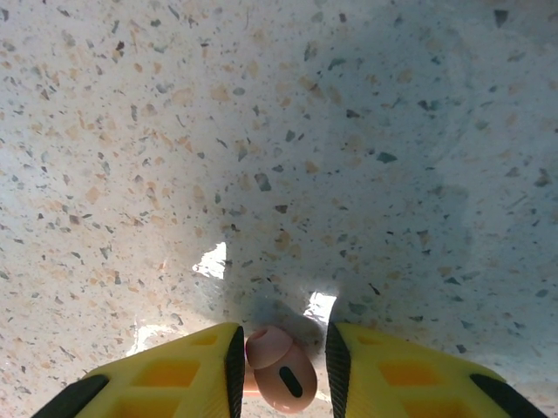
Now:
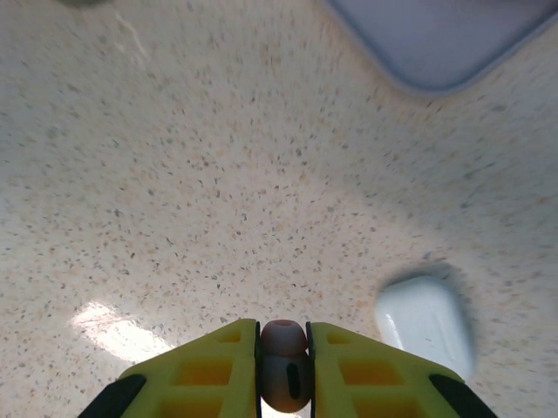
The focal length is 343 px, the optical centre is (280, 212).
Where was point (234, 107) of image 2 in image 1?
[84, 78]
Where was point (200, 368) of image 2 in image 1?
on the gripper
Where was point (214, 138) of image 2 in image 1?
[69, 163]
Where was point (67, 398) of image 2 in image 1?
out of view
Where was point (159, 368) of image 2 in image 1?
on the gripper
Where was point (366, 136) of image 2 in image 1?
[452, 120]
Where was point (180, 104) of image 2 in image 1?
out of view
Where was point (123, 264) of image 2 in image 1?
[16, 380]
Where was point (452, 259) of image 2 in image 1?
out of view
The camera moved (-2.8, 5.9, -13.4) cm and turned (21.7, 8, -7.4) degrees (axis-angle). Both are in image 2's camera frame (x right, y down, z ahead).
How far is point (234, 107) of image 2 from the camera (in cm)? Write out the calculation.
In image 1: (84, 78)
Lens distortion: small
With the camera's turn undone = (84, 78) rotated by (-21.7, -8, 7.4) degrees = (47, 182)
Shift in x = 47 - 234 = -187 px
Pixels from centre = 47 - 280 = -233 px
Depth = (focal length * move right - pixels from centre * move ahead) / shift = (343 * (-2.8) - (-233) * (-13.4)) / (-187) = (-960.4 - 3122.2) / (-187) = -4082.6 / (-187) = 21.8 cm
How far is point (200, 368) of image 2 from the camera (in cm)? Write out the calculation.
In image 1: it moves with the camera, so can't triangulate
Estimated depth ~ 7.0 cm
